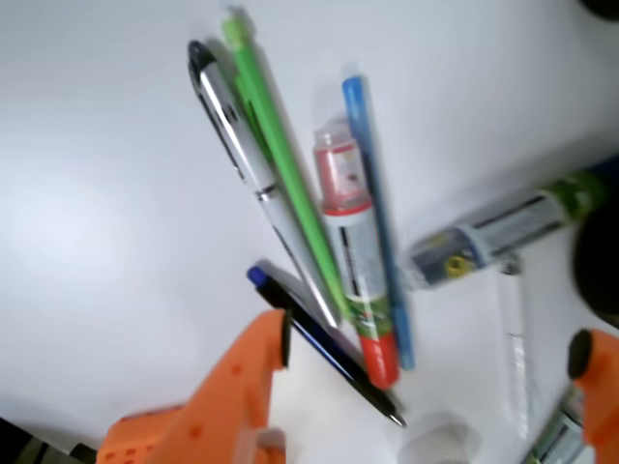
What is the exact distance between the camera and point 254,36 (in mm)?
128

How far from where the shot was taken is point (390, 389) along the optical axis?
7.67 inches

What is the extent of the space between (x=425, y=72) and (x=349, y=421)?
0.193 metres

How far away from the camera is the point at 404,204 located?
0.515 ft

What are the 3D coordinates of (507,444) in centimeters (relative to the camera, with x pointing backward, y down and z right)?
(-22.2, 13.9, 12.6)

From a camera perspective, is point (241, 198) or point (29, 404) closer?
point (241, 198)

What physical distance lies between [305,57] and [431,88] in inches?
2.17

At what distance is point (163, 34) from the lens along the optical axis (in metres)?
0.125

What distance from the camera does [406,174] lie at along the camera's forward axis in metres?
0.152

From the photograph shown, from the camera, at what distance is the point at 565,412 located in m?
0.205

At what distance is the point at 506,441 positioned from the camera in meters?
0.220

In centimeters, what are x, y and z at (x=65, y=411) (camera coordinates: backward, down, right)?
(-17.7, 9.4, -13.8)

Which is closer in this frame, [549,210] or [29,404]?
[549,210]

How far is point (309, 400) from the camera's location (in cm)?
19.2

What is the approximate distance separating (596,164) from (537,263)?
0.055 metres

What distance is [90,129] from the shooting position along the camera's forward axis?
13.2 cm

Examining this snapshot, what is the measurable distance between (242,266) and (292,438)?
0.386 ft

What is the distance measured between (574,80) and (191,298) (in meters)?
0.203

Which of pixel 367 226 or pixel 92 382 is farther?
pixel 92 382

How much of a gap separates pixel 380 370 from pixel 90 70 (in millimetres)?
181

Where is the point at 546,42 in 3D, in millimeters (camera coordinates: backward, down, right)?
(-141, -84, 97)
